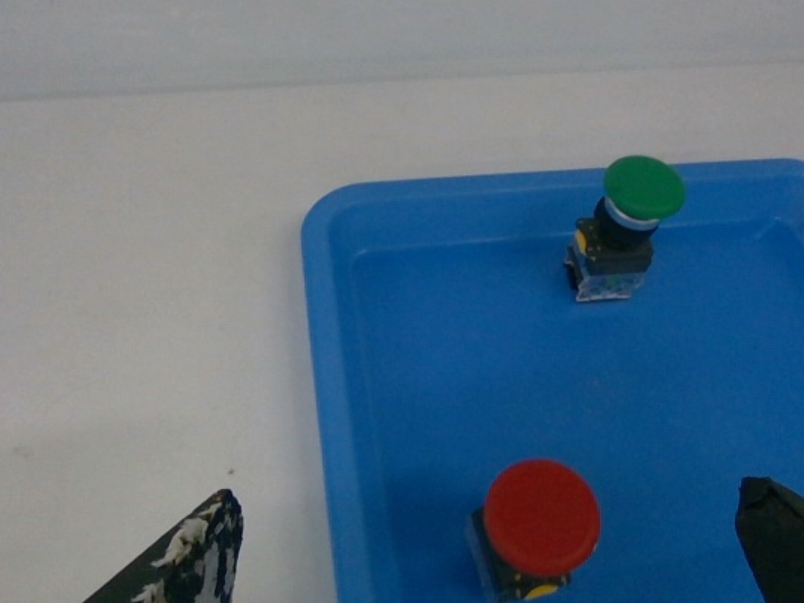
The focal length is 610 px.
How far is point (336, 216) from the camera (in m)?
0.31
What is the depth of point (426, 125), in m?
0.40
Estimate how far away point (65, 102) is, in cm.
37.5
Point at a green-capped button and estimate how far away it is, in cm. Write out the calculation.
Location: (644, 188)
Edges: (605, 188), (684, 188)
Span in pixels = 684 − 605 = 79 px
Real span ≈ 3.7 cm
Distance from the camera = focal length × real span ÷ span in pixels = 610 × 3.7 ÷ 79 = 28.6 cm
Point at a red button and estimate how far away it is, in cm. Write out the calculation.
Location: (540, 510)
Edges: (509, 469), (575, 567)
Span in pixels = √((575 − 509)² + (567 − 469)²) = 118 px
Real span ≈ 3.6 cm
Distance from the camera = focal length × real span ÷ span in pixels = 610 × 3.6 ÷ 118 = 18.6 cm
